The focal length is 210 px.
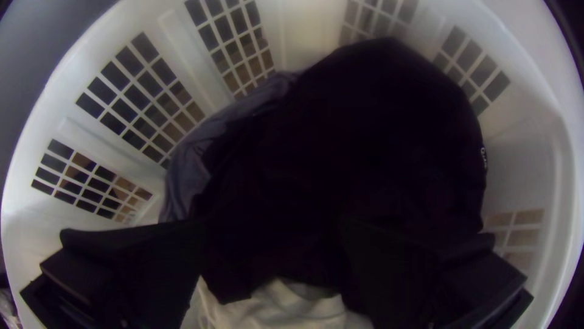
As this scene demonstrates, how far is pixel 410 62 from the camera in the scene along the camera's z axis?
0.14 meters

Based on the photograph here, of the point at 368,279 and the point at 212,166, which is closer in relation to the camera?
the point at 368,279

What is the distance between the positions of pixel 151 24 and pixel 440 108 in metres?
0.28

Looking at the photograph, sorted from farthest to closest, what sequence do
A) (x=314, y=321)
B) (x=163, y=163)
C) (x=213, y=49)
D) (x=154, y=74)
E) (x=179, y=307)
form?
(x=163, y=163) → (x=213, y=49) → (x=154, y=74) → (x=314, y=321) → (x=179, y=307)

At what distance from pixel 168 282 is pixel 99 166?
23.1 centimetres

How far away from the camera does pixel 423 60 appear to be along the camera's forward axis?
13.8 centimetres

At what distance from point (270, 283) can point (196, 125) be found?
228 mm

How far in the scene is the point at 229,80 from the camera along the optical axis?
26.7cm

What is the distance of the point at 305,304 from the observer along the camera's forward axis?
130 millimetres

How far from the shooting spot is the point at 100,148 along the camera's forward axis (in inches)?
7.18

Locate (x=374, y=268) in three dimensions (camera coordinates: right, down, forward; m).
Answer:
(0.039, 0.040, 0.071)

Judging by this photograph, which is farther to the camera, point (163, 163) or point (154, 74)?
point (163, 163)

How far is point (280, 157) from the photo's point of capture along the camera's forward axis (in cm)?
20.0

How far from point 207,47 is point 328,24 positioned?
0.16m

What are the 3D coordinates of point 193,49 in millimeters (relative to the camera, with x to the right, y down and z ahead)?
(-94, -133, 194)

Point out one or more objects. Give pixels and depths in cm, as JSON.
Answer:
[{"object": "basket", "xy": [298, 30], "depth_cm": 24.9}]

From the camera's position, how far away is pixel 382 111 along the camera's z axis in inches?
6.77

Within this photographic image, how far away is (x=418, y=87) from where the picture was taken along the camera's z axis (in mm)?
148
